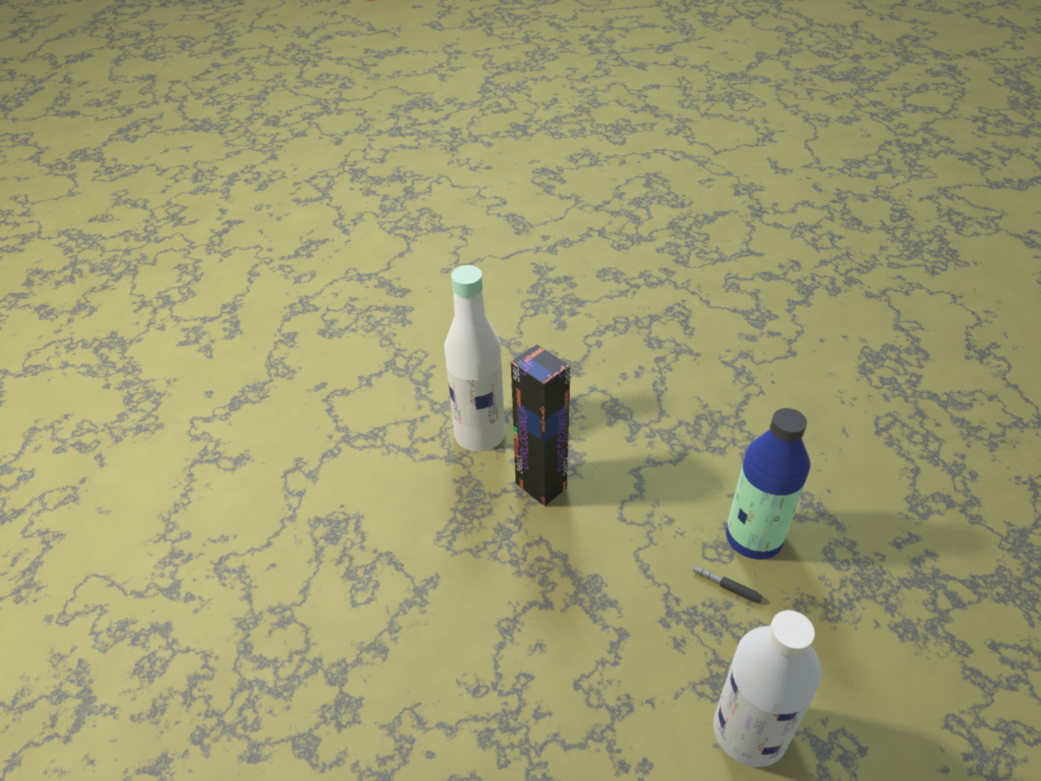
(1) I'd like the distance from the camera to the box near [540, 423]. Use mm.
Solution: 801 millimeters
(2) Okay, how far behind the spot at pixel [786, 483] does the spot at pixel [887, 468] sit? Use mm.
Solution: 168 millimeters
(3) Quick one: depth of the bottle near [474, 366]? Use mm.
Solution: 855 millimeters
